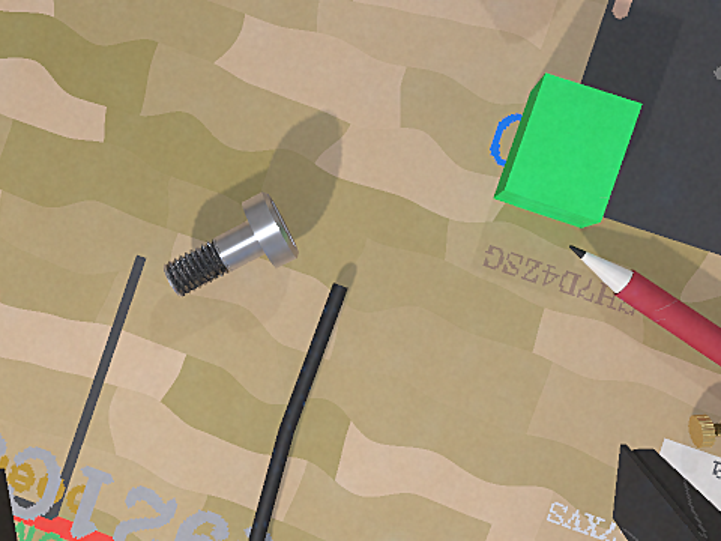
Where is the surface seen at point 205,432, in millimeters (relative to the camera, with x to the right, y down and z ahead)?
(-50, 52, 227)

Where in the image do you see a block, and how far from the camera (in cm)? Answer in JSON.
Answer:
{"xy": [567, 151], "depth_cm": 20.9}

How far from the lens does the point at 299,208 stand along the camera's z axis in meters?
0.229

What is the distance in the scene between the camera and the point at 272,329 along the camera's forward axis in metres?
0.228

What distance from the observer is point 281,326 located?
0.228 metres

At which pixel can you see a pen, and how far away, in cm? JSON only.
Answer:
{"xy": [699, 332], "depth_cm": 21.7}

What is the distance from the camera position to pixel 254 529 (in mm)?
221

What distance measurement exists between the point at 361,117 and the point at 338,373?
0.269 feet

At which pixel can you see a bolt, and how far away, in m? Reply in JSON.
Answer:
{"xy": [235, 247], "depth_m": 0.211}

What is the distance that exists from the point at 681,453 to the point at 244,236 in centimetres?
14.9

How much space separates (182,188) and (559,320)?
127mm

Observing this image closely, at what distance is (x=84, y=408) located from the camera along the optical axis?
0.228m

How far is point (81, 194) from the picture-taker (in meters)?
0.230

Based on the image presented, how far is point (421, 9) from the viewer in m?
0.230

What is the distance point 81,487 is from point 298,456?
0.071 meters

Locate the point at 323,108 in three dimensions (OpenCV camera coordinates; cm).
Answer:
(-1.2, -5.2, 22.9)

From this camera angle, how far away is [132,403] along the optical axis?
0.227m
